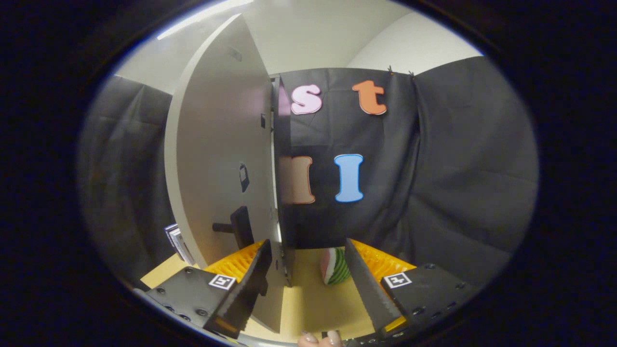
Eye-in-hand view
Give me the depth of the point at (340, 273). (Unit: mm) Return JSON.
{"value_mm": 555}
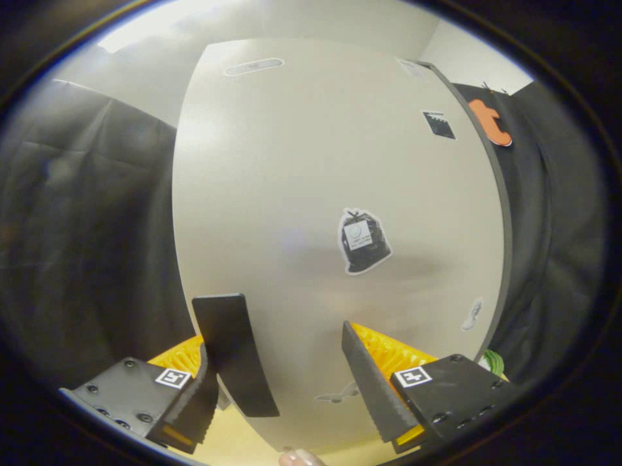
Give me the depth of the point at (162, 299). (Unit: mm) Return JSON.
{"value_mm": 632}
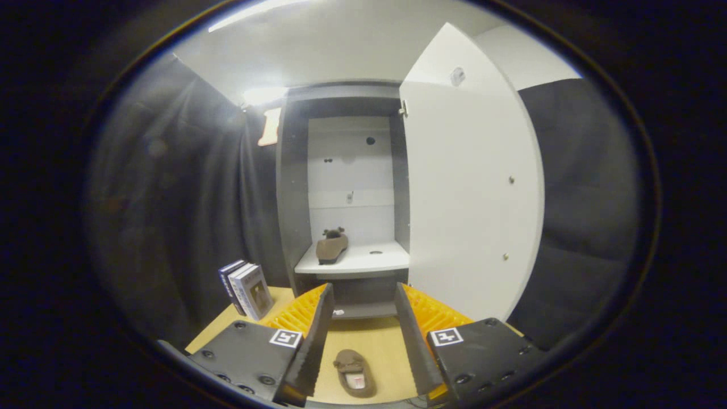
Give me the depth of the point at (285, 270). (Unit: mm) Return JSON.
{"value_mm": 975}
